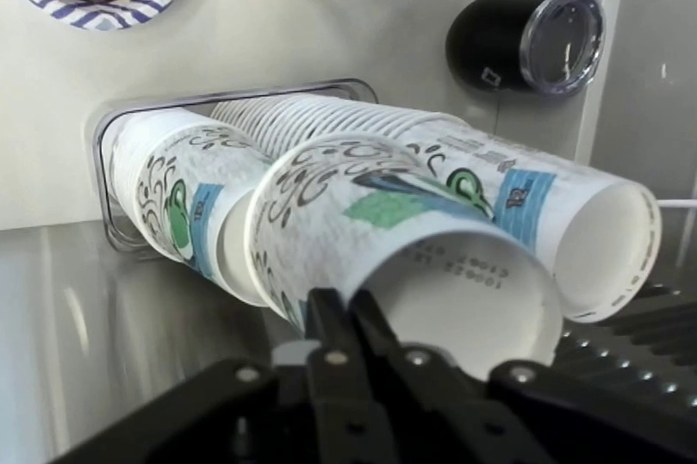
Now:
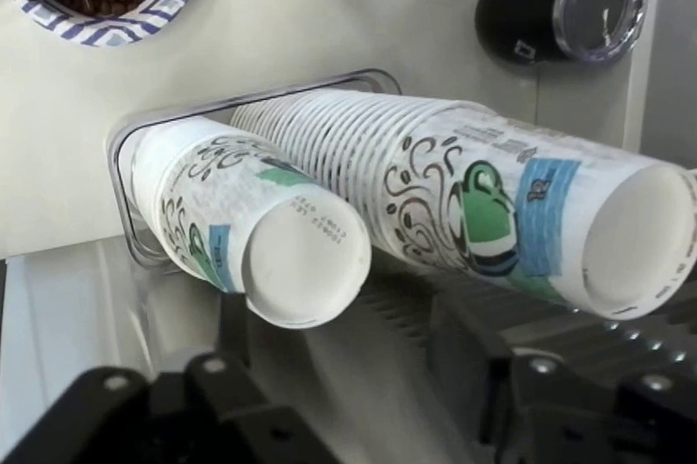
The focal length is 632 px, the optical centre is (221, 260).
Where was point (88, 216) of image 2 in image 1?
[61, 199]
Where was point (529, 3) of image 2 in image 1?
[498, 34]
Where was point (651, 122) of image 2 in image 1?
[598, 156]
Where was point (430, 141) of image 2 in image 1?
[414, 147]
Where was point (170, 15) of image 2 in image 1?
[161, 7]
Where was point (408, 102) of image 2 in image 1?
[391, 111]
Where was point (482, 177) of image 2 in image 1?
[463, 183]
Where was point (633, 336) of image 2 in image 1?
[584, 344]
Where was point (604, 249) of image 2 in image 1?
[572, 256]
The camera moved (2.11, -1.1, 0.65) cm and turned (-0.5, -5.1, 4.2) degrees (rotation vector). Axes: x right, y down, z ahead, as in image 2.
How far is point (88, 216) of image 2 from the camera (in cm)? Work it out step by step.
Same point in image 1: (61, 199)
Lens distortion: small
Corrected for the turn = (61, 199) rotated by (0.5, 5.1, -4.2) degrees = (115, 204)
Parallax in x = 115 − 88 = 27 px
Pixels from centre = 115 − 221 = -106 px
Depth = (focal length × move right − pixels from centre × move ahead) / parallax = (632 × 2.11 − (-106) × 0.65) / 27 = (1333.52 − (-68.9)) / 27 = 1402.42 / 27 = 51.9 cm
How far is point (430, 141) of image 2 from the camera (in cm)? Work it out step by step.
Same point in image 1: (414, 147)
Lens distortion: small
Corrected for the turn = (414, 147) rotated by (0.5, 5.1, -4.2) degrees = (468, 121)
Parallax in x = 468 − 430 = 38 px
Pixels from centre = 468 − 221 = 247 px
Depth = (focal length × move right − pixels from centre × move ahead) / parallax = (632 × 2.11 − 247 × 0.65) / 38 = (1333.52 − 160.55) / 38 = 1172.97 / 38 = 30.9 cm
